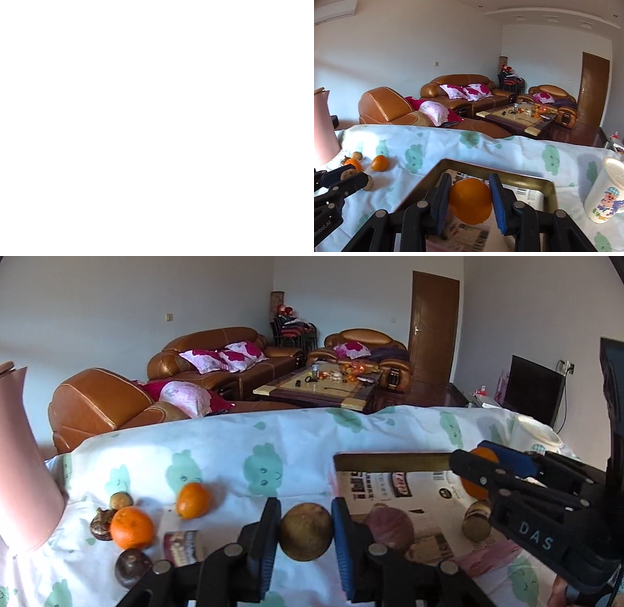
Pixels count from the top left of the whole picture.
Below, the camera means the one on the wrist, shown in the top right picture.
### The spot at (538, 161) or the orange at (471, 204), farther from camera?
The spot at (538, 161) is further.

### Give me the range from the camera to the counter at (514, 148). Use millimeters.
Around 267mm.

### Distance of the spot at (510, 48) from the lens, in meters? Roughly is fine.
It's about 3.96m away.

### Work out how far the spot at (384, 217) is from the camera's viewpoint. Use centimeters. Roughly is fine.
Somewhere near 6cm.

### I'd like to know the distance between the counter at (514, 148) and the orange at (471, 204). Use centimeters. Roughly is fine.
About 20cm.

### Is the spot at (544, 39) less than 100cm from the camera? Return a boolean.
false

